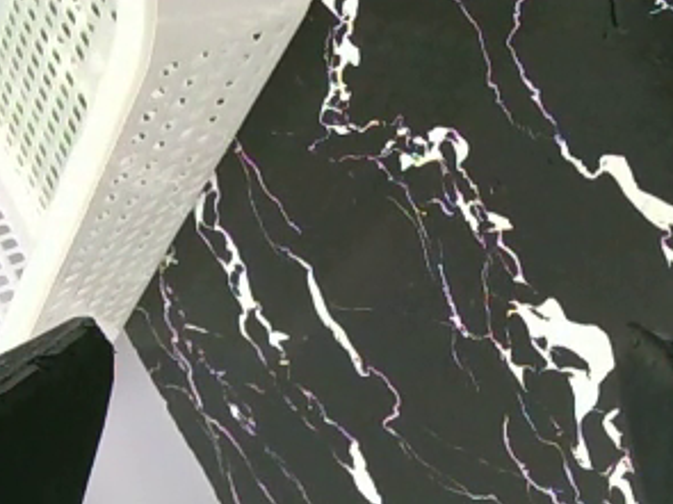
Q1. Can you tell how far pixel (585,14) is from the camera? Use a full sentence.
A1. Pixel (585,14) appears at a camera distance of 252 millimetres.

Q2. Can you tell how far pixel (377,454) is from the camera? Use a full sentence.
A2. Pixel (377,454) appears at a camera distance of 361 millimetres.

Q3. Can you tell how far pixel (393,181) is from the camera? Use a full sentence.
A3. Pixel (393,181) appears at a camera distance of 321 millimetres.

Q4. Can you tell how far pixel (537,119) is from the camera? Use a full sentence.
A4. Pixel (537,119) appears at a camera distance of 271 millimetres.

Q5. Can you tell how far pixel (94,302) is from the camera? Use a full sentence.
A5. Pixel (94,302) appears at a camera distance of 396 millimetres.

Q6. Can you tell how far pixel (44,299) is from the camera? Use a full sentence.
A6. Pixel (44,299) appears at a camera distance of 313 millimetres.

